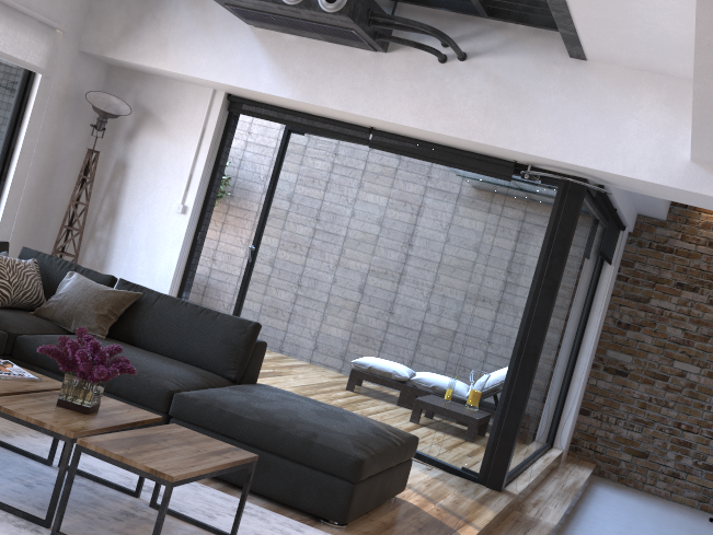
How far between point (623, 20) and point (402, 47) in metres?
1.68

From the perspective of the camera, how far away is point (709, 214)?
28.8ft

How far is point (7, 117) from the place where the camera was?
6444mm

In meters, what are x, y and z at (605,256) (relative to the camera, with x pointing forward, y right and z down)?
(7.80, 2.00, -0.09)

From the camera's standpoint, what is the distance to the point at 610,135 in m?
5.58

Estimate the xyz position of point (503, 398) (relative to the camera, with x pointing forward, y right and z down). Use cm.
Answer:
(623, 94, 84)

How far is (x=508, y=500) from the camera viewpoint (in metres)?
5.98

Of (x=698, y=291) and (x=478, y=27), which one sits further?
(x=698, y=291)

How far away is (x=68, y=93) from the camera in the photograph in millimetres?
6819

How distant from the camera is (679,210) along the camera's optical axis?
8856 millimetres

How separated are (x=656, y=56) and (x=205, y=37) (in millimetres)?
2957

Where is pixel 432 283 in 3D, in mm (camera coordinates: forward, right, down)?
(6667, 519, 112)

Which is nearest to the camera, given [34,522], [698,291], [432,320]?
[34,522]

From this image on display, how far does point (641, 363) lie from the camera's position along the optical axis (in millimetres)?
8882

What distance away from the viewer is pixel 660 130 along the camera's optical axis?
549 centimetres

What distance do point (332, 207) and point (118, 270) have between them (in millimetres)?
1621

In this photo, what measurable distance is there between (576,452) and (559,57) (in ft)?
14.8

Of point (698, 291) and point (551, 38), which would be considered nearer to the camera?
point (551, 38)

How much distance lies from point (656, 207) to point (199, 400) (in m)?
4.86

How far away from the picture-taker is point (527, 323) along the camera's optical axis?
20.3 ft

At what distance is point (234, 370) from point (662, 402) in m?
4.89

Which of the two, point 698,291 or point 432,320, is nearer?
point 432,320

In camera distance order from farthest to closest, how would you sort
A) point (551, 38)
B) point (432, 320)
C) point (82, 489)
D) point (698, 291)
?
point (698, 291), point (432, 320), point (551, 38), point (82, 489)
